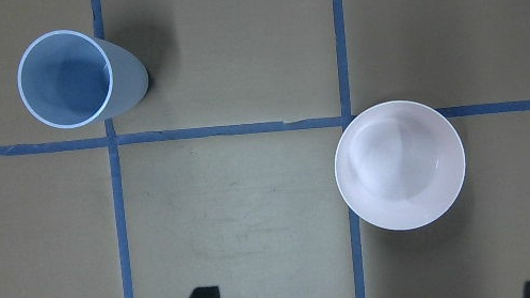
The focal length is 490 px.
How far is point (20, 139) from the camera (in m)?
0.508
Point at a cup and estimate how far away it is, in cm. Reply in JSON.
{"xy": [77, 80], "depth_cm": 47.1}
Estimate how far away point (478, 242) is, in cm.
50.2
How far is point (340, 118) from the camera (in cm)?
49.8
